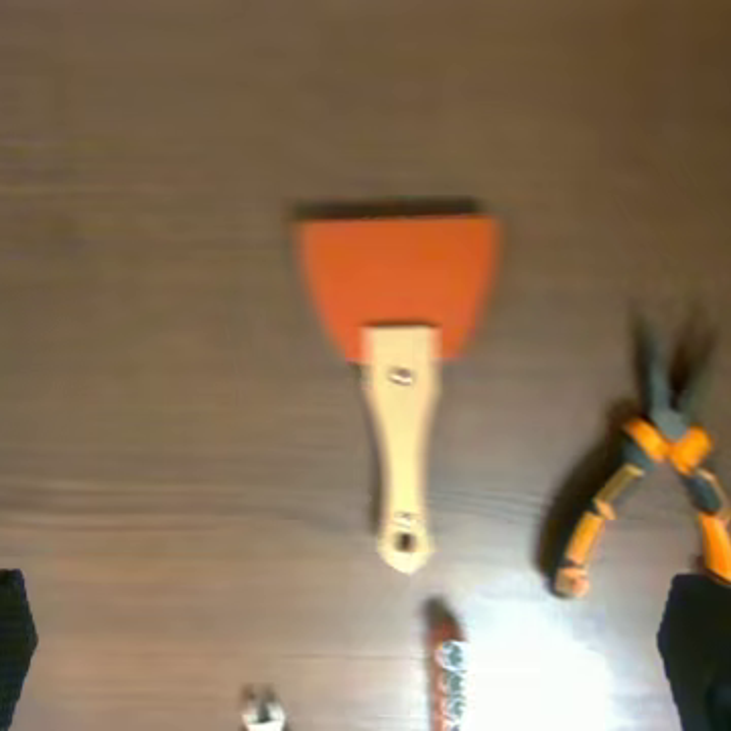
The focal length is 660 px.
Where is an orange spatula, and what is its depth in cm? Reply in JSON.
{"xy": [396, 271], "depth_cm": 32.8}
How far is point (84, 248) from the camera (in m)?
0.339
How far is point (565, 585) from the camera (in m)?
0.345
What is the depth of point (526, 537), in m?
0.362
